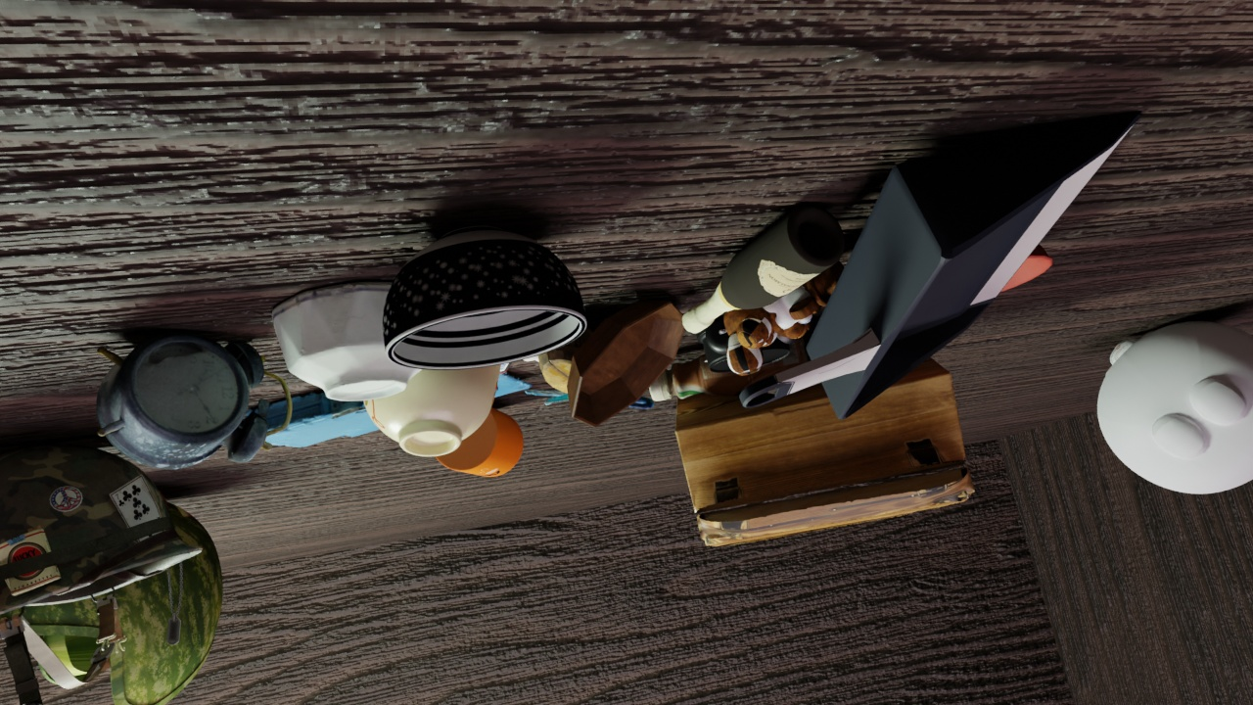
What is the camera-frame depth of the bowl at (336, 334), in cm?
62.8
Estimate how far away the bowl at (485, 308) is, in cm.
54.3
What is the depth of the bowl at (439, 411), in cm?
72.5
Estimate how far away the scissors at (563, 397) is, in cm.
92.7
